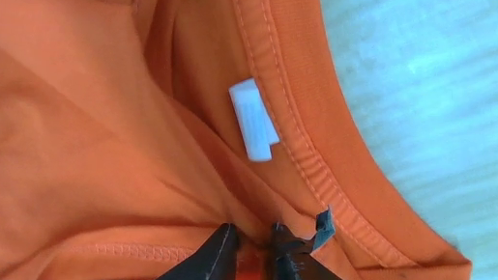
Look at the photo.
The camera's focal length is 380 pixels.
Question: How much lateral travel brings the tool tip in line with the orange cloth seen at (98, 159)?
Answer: Left: 0.059 m.

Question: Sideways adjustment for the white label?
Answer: Right: 0.003 m.

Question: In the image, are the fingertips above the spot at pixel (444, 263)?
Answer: Yep.

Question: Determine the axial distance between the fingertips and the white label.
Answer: About 0.020 m.

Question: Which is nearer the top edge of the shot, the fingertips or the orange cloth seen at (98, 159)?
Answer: The orange cloth seen at (98, 159).

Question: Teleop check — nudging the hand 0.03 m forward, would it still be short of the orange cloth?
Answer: Nope.

